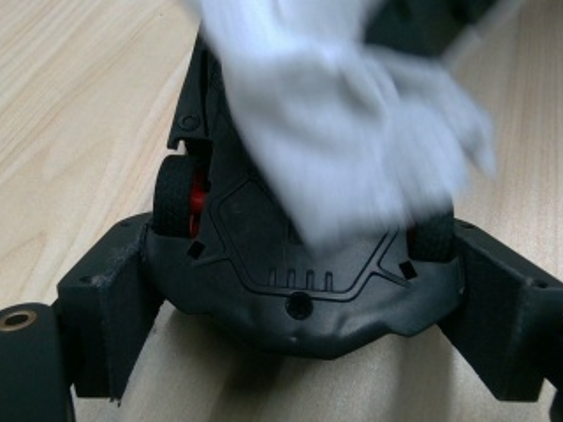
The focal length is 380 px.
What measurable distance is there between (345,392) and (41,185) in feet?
0.395

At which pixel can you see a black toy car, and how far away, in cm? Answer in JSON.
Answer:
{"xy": [271, 238], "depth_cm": 7.3}

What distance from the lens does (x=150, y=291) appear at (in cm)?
8.3

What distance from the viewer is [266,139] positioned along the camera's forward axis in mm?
71

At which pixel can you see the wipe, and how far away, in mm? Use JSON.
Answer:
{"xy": [342, 132], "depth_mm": 75}

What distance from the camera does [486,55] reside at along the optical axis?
15.0 cm

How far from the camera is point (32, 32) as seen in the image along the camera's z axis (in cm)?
17.3

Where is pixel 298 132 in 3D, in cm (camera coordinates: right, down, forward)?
(0.3, -1.5, 7.4)

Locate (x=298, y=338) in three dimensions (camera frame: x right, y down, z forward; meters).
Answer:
(0.003, 0.022, 0.067)

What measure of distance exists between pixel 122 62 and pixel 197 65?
0.094 metres

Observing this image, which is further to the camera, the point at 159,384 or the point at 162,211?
the point at 159,384

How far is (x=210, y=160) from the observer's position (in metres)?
0.082

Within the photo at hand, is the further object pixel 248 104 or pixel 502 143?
pixel 502 143

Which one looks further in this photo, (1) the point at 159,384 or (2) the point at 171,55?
(2) the point at 171,55

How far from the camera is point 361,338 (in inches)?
2.73

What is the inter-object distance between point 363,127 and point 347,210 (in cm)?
1.7

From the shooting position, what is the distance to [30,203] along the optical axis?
0.127 meters

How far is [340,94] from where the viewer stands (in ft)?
0.236

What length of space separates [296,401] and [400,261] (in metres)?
0.047
